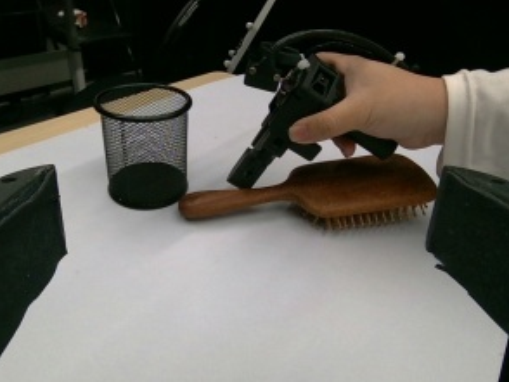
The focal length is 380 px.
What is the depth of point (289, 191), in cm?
35.3
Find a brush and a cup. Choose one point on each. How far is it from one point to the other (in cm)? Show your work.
Brush: at (362, 191), depth ~ 34.8 cm
Cup: at (146, 180), depth ~ 35.3 cm
Gap across the image ~ 20.2 cm
Depth gap = 35.3 - 34.8 = 0.5 cm
Distance = sqrt(gap across the image**2 + depth gap**2) = sqrt(20.2**2 + 0.5**2) = 20.2 cm
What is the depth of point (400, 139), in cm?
30.3
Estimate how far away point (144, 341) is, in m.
0.25
